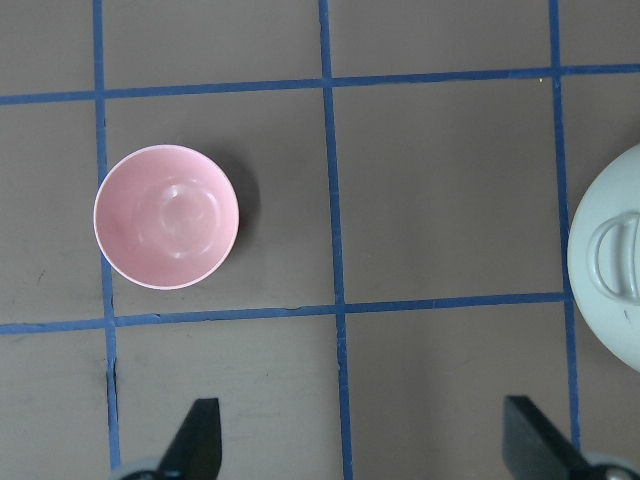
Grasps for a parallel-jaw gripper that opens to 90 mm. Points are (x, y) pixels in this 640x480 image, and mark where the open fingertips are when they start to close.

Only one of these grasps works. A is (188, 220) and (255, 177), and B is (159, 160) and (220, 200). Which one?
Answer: A

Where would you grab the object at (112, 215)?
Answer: [[188, 217], [191, 143]]

